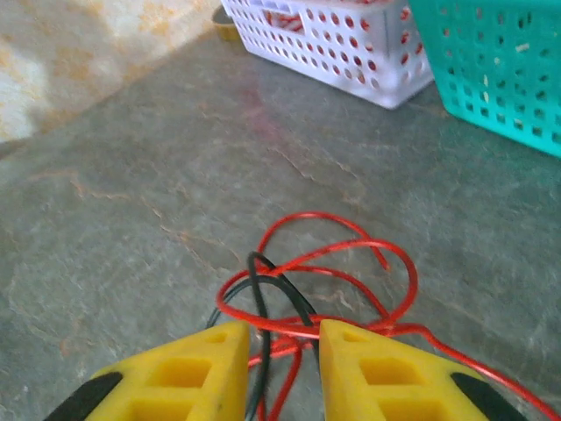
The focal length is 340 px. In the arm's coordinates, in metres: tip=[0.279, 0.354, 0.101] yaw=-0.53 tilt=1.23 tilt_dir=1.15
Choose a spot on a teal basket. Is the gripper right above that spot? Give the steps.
Teal basket: pixel (493, 50)
Going straight down, the gripper lands at: (340, 409)
Offset right in the image ≈ 0.104 m
Offset up in the image ≈ 0.131 m
Image right, in the arm's axes = (cos(yaw), sin(yaw)) = (cos(-0.53), sin(-0.53)) = (0.863, -0.506)
Image up, in the arm's axes = (-sin(yaw), cos(yaw)) = (0.506, 0.863)
Move = offset right × image right + offset up × image up = 0.104 × (0.863, -0.506) + 0.131 × (0.506, 0.863) = (0.156, 0.060) m
Target = tip + move = (0.279, 0.354) + (0.156, 0.060) = (0.435, 0.414) m
Length of the move = √(0.156² + 0.060²) = 0.167 m
Lined up (within 0.02 m)? 0.167 ≥ 0.02, so no
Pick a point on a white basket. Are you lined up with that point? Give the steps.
White basket: pixel (363, 48)
Going straight down, the gripper lands at: (340, 409)
Offset right in the image ≈ 0.052 m
Offset up in the image ≈ 0.206 m
Image right, in the arm's axes = (cos(yaw), sin(yaw)) = (cos(-0.53), sin(-0.53)) = (0.863, -0.506)
Image up, in the arm's axes = (-sin(yaw), cos(yaw)) = (0.506, 0.863)
Move = offset right × image right + offset up × image up = 0.052 × (0.863, -0.506) + 0.206 × (0.506, 0.863) = (0.149, 0.151) m
Target = tip + move = (0.279, 0.354) + (0.149, 0.151) = (0.428, 0.505) m
Length of the move = √(0.149² + 0.151²) = 0.212 m
Lined up (within 0.02 m)? 0.212 ≥ 0.02, so no
